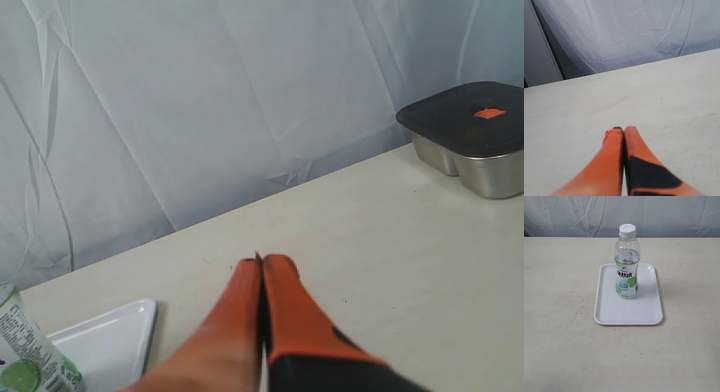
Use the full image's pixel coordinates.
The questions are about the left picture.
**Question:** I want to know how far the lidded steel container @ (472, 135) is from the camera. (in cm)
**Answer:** 49.5 centimetres

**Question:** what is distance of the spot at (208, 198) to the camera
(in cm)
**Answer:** 76.4 centimetres

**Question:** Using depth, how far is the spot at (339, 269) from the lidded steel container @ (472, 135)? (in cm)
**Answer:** 23.1 centimetres

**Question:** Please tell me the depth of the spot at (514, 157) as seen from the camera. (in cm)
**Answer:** 44.5 centimetres

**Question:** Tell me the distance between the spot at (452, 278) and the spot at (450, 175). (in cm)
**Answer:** 20.6 centimetres

